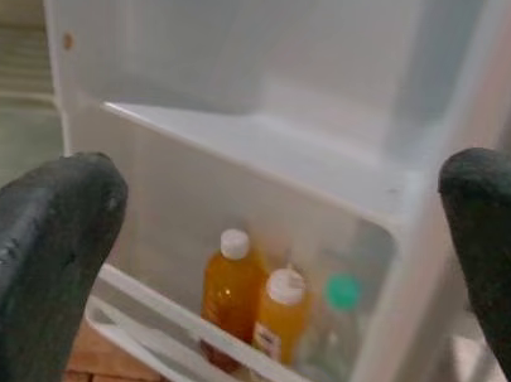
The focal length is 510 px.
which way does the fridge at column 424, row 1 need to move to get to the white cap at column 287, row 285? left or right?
Left.
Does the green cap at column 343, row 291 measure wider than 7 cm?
No.
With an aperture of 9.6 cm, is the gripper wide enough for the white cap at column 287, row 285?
Yes.
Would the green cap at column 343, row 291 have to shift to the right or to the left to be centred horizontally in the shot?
Left.
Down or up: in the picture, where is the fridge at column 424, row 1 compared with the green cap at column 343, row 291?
Up.
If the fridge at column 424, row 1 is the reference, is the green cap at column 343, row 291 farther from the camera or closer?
Farther.
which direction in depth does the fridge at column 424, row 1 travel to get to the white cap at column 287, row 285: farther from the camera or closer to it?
Farther.
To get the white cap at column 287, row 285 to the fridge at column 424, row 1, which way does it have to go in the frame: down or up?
Up.
